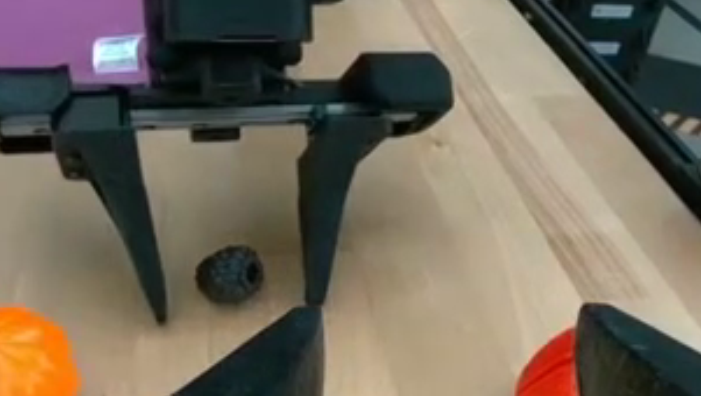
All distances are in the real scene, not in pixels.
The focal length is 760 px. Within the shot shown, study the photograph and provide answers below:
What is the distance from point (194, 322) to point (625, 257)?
20.4cm

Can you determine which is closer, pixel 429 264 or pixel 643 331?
pixel 643 331

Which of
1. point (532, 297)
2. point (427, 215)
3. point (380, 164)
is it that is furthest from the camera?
point (380, 164)

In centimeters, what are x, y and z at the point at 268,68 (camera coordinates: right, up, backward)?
(-3.1, 4.9, -29.1)

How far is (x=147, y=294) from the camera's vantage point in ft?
0.94

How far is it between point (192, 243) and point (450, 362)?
124 millimetres

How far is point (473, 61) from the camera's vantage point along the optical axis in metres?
0.51

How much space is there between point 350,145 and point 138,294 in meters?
0.10

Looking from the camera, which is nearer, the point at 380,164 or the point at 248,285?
the point at 248,285

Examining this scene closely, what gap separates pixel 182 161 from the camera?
1.251 feet

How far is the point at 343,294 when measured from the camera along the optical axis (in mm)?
317

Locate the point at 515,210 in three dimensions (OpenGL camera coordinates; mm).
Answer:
(83, -7, -378)

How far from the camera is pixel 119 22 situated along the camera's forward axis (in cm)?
49.0

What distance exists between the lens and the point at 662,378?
79mm

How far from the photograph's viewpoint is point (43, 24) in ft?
1.57

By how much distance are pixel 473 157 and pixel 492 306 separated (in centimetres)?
11.6

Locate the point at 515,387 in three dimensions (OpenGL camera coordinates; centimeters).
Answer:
(6.3, -7.3, -28.6)

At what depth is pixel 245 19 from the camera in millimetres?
264

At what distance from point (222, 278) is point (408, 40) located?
0.28m

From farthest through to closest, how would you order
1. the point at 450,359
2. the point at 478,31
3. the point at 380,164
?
the point at 478,31, the point at 380,164, the point at 450,359

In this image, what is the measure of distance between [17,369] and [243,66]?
0.13 metres

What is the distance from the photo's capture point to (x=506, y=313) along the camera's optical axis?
31.8cm

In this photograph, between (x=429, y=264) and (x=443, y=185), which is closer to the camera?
(x=429, y=264)
